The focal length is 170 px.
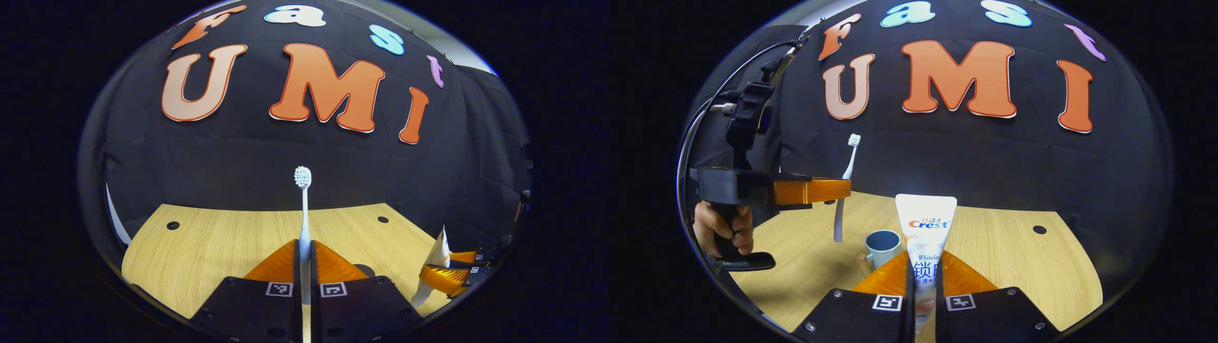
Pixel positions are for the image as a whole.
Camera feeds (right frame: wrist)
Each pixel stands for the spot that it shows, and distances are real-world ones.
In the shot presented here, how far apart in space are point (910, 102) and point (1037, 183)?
0.547m

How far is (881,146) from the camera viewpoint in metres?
0.647

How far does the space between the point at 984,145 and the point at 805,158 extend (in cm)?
82.7

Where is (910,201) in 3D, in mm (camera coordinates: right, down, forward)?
(-3, 26, 124)

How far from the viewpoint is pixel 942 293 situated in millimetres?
69

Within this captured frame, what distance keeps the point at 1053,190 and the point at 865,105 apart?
2.648ft

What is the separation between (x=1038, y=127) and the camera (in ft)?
1.302

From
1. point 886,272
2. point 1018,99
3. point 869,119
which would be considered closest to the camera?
point 886,272

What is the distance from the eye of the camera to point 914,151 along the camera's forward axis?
1.981 ft

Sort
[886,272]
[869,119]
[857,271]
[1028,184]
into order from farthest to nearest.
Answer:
[869,119], [1028,184], [857,271], [886,272]

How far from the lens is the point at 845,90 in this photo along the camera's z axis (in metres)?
0.591

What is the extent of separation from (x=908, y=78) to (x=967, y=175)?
0.438 metres

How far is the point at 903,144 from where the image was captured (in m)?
0.608

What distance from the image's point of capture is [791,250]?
349 mm

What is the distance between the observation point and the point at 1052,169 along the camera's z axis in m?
0.429

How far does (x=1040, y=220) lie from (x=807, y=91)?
1212 millimetres

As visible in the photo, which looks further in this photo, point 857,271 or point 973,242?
point 973,242

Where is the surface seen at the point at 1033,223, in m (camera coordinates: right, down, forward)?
(0.415, 0.202, 0.447)

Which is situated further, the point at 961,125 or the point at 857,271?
the point at 961,125

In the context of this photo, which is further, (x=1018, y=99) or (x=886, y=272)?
(x=1018, y=99)

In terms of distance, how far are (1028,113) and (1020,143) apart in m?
0.115

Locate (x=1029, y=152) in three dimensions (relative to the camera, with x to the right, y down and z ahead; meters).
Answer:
(0.373, -0.073, 0.446)

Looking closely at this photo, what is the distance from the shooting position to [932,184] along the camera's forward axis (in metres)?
0.635
